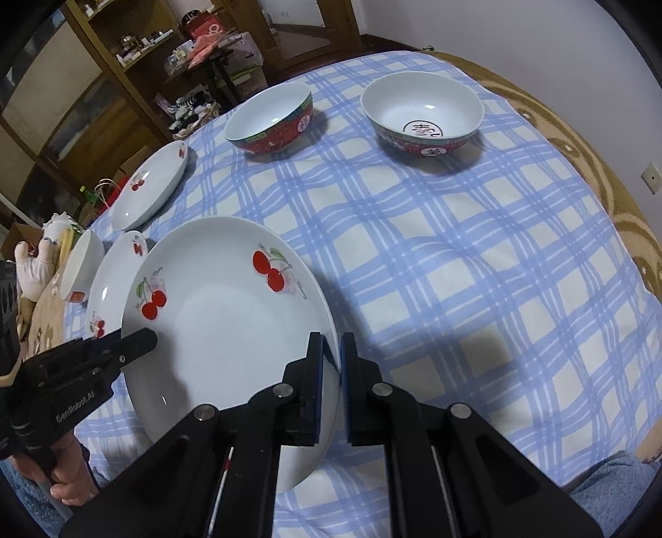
the point at 250,115 observed depth ... 10.7 in
distance between the point at 261,106 and the point at 334,109 ... 3.8 in
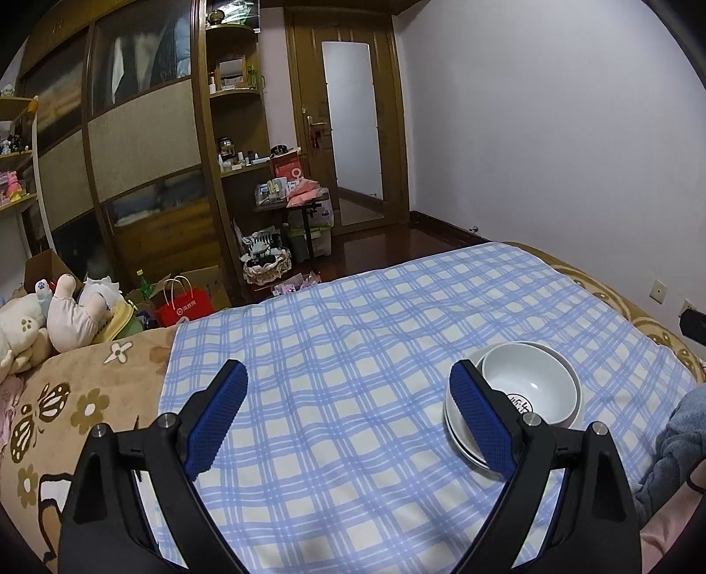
the point at 154,246 observed depth ... 48.2 in
distance between the point at 238,107 and the point at 257,183 ... 19.4 in
